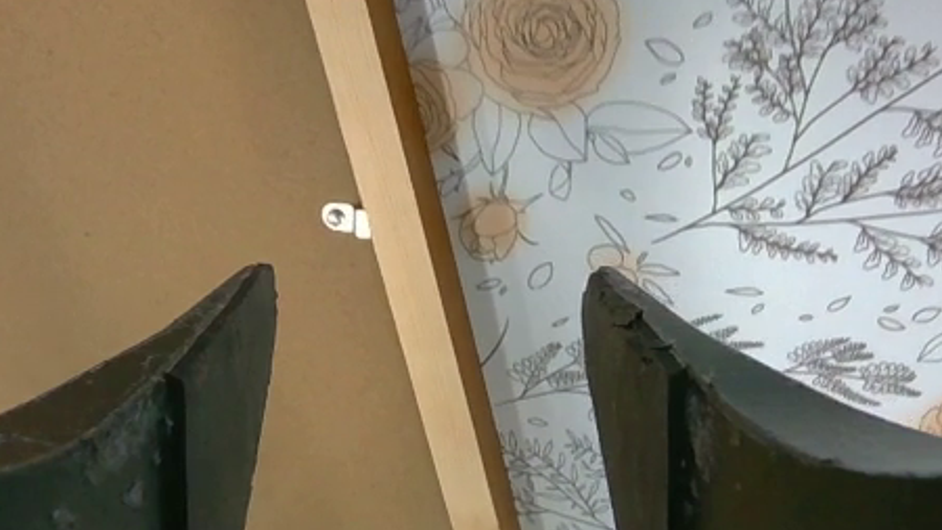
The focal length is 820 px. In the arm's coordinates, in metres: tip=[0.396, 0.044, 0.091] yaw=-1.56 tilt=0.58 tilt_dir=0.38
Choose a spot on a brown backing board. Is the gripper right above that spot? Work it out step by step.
Brown backing board: at (53, 112)
Going straight down, the gripper lands at: (495, 158)
Error right in the image: about -0.135 m
Error up in the image: about 0.006 m
Image right, in the arm's axes = (cos(yaw), sin(yaw)) = (cos(-1.56), sin(-1.56)) = (0.011, -1.000)
Image up, in the arm's axes = (-sin(yaw), cos(yaw)) = (1.000, 0.011)
Move = error right * image right + error up * image up = -0.135 * (0.011, -1.000) + 0.006 * (1.000, 0.011) = (0.005, 0.135) m
Target = tip + move = (0.396, 0.044) + (0.005, 0.135) = (0.401, 0.179) m
Length of the move = sqrt(0.005^2 + 0.135^2) = 0.135 m
Lined up (within 0.02 m)? 0.135 >= 0.02, so no
